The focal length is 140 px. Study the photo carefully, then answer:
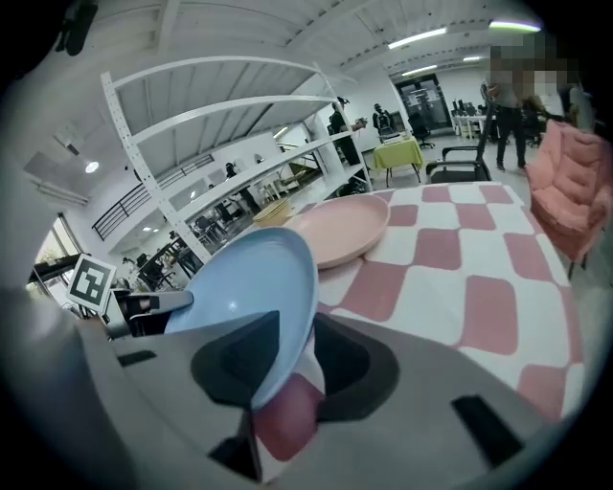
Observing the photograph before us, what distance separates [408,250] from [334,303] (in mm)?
134

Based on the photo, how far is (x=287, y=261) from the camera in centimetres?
16.3

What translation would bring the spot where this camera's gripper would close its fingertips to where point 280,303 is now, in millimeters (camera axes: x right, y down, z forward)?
(-12, 9, 35)

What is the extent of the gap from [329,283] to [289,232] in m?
0.101

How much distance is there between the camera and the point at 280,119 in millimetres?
1206

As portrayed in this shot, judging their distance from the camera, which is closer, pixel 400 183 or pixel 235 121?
pixel 235 121

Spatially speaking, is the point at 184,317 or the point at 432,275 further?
the point at 184,317

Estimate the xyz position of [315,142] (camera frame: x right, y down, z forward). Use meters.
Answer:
(0.138, -0.821, 1.019)

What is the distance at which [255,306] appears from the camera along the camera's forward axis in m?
0.157

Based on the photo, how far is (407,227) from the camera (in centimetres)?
21.7

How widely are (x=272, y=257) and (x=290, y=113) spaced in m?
1.651

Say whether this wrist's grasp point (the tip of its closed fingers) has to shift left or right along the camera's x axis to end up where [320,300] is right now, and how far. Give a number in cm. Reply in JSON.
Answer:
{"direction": "right", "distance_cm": 3.8}

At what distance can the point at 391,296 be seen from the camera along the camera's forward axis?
14.7 cm

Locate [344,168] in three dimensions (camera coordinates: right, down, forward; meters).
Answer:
(0.647, -1.062, 1.858)

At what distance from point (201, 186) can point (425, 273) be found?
6.207 metres

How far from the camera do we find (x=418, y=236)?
18.9cm

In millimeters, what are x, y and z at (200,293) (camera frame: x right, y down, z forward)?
(-148, 75, 189)

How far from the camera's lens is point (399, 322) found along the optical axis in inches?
4.66

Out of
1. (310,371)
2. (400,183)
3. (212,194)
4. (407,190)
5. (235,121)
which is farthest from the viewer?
(400,183)

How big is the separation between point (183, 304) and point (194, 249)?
0.475 m

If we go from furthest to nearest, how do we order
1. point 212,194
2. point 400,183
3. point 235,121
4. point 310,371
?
point 400,183
point 235,121
point 212,194
point 310,371

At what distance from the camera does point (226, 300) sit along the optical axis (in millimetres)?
180

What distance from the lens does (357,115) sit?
3.437m

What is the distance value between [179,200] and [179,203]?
0.355 ft

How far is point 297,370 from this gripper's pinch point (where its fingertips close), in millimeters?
90

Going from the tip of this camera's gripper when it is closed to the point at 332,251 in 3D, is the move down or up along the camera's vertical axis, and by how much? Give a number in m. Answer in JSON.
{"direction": "up", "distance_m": 0.039}

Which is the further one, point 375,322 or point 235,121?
point 235,121
